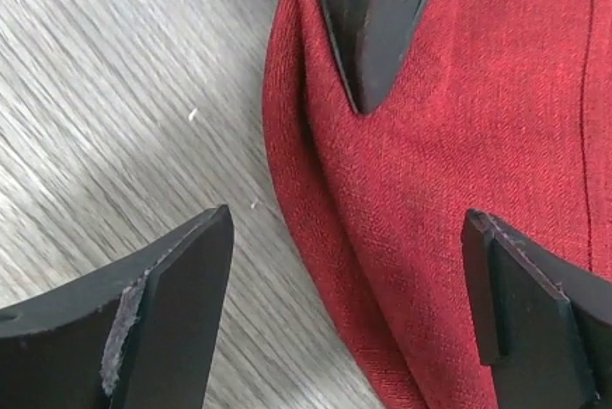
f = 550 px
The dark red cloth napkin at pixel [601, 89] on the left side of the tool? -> no
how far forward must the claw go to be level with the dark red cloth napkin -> 9.8 centimeters
